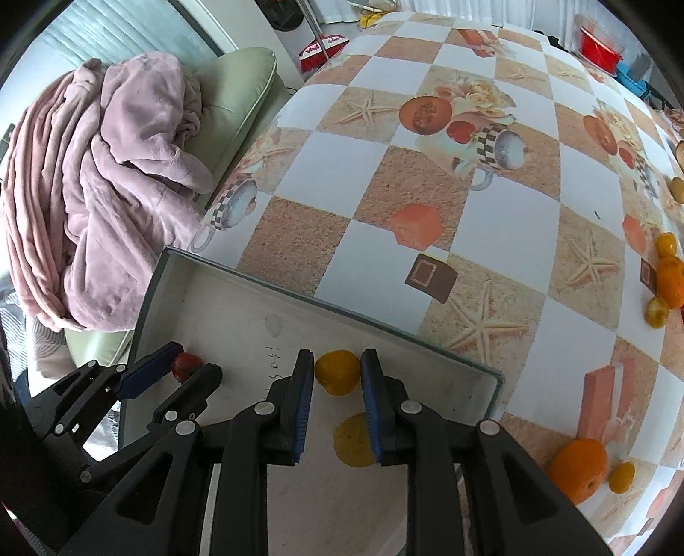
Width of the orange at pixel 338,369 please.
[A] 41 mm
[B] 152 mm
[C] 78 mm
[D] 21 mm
D
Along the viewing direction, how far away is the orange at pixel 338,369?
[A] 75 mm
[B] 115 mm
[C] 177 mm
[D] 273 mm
B
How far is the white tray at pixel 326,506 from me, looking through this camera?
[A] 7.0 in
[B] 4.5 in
B
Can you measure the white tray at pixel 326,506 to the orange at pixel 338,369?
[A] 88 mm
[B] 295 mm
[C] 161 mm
A
